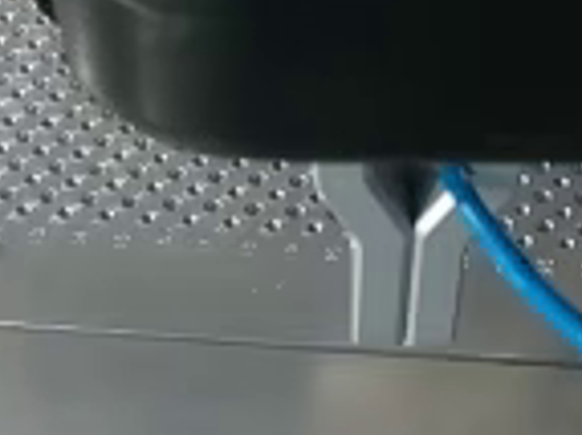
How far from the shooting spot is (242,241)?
582 mm

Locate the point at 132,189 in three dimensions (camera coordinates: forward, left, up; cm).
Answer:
(60.4, 7.7, 1.4)

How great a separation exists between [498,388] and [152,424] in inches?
5.82

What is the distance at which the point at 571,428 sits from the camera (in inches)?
20.20

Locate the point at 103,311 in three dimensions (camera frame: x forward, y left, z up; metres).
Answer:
(0.554, 0.084, -0.042)

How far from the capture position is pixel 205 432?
51.1cm

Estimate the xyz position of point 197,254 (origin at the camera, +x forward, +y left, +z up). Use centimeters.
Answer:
(57.8, 4.4, -1.7)

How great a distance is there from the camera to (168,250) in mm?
579

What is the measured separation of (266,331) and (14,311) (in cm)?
11.3

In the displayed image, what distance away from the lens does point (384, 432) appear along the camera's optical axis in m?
0.512

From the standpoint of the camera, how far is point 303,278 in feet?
1.862

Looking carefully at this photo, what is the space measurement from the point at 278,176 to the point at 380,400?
0.456 ft

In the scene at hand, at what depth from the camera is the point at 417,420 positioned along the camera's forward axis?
20.30 inches

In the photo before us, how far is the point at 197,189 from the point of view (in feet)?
1.985

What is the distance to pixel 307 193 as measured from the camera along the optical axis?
60.3 cm
